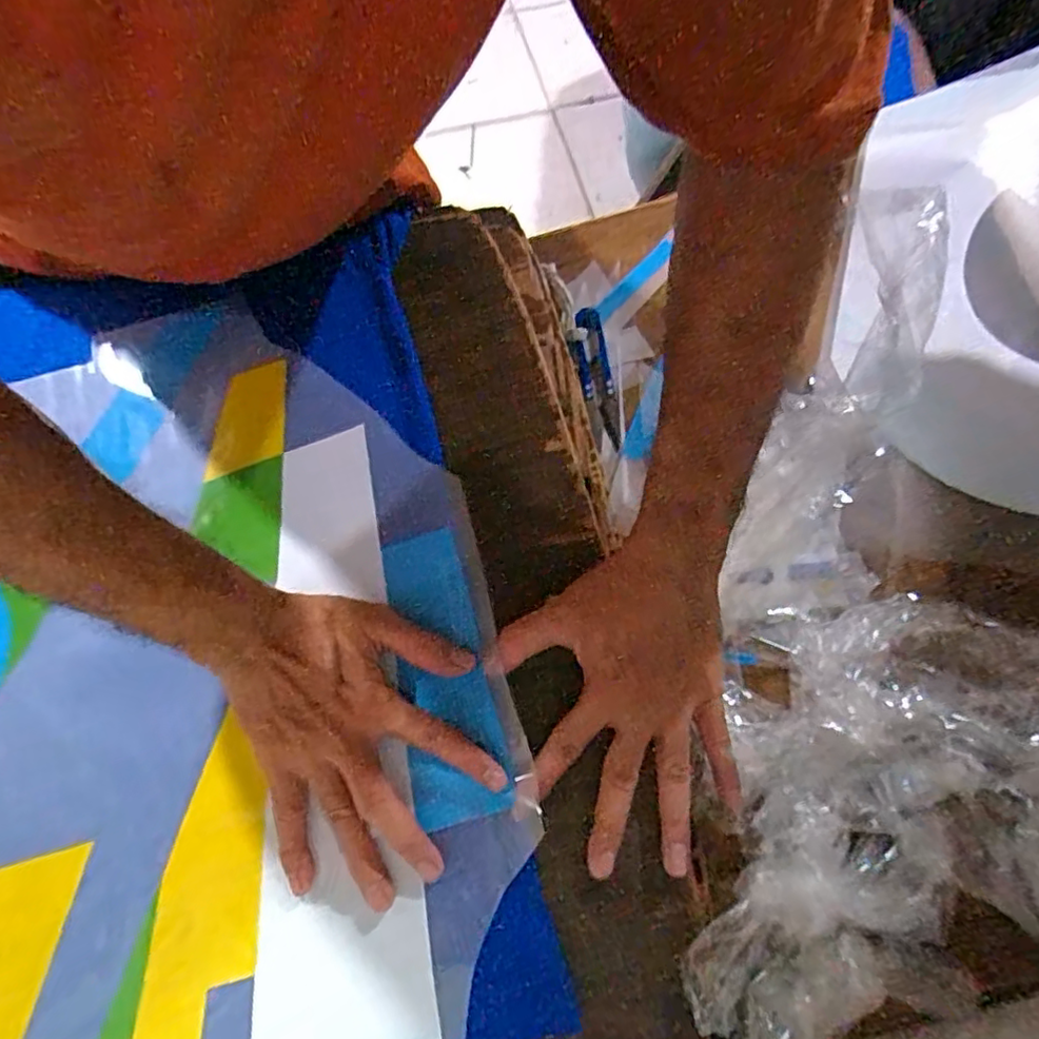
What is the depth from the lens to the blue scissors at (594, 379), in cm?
49.5
